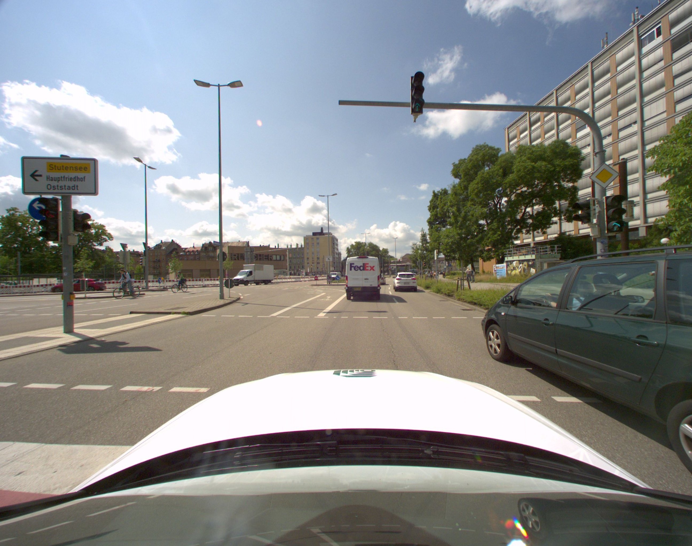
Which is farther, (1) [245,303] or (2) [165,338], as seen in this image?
(1) [245,303]

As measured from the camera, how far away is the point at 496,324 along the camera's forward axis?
4.62 m

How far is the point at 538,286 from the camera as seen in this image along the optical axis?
12.2 feet

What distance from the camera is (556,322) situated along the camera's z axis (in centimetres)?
313

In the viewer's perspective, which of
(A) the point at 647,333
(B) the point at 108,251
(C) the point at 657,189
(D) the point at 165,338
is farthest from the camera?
(B) the point at 108,251

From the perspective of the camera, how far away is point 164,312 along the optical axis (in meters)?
9.79

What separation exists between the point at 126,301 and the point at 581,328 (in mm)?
19391

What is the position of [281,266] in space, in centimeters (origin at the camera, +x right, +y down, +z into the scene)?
(-1587, -115, 5937)

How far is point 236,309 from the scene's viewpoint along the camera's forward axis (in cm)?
1138

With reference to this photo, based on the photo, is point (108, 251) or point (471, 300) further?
point (108, 251)

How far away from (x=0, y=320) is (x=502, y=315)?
15.2m

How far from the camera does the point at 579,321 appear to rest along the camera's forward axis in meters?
2.84

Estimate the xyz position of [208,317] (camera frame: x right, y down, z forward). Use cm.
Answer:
(-505, 162, 919)

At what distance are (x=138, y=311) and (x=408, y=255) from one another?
39.8 meters

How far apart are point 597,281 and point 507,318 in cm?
132

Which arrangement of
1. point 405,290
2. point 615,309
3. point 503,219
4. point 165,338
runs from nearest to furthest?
1. point 615,309
2. point 165,338
3. point 405,290
4. point 503,219

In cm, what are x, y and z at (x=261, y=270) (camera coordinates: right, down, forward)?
(-1338, -9, 3874)

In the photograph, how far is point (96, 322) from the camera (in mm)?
8247

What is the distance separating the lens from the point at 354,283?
1432 centimetres

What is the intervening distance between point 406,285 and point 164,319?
16.4m

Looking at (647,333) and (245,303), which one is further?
(245,303)

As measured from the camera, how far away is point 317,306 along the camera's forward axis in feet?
40.1

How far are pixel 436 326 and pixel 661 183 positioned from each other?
353 inches
